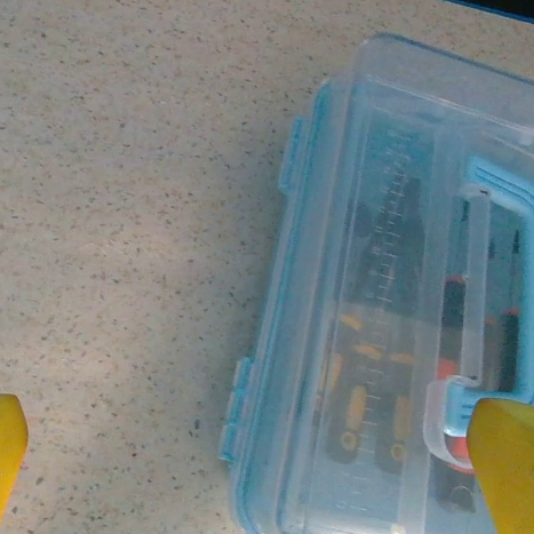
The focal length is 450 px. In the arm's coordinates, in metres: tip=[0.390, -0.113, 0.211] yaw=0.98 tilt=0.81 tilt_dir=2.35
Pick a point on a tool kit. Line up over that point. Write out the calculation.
Tool kit: at (365, 371)
Spot straight below the gripper: (178, 410)
Gap right in the image ≈ 0.088 m
Gap up in the image ≈ 0.021 m
Image right, in the arm's axes = (cos(yaw), sin(yaw)) = (cos(0.98), sin(0.98)) = (0.557, 0.830)
Image up, in the arm's axes = (-sin(yaw), cos(yaw)) = (-0.830, 0.557)
Move = gap right * image right + gap up * image up = 0.088 * (0.557, 0.830) + 0.021 * (-0.830, 0.557) = (0.032, 0.085) m
New position = tip + move = (0.390, -0.113) + (0.032, 0.085) = (0.422, -0.028) m
Length of the move = sqrt(0.032^2 + 0.085^2) = 0.091 m
Lined up before moving (within 0.02 m)? 0.091 >= 0.02, so no
